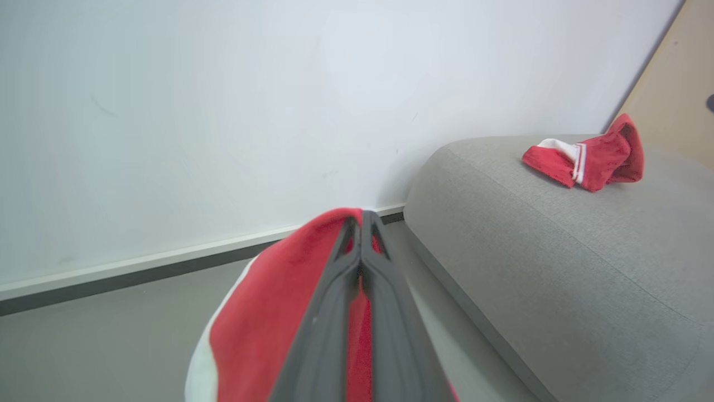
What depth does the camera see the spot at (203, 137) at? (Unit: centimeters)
approx. 43.7 cm

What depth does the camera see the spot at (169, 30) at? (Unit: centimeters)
approx. 34.0 cm

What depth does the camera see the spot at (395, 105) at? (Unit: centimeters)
approx. 59.5 cm

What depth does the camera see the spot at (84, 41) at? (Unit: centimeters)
approx. 30.3 cm

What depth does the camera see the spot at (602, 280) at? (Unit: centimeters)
approx. 36.1 cm

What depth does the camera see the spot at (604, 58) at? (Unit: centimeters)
approx. 89.4 cm

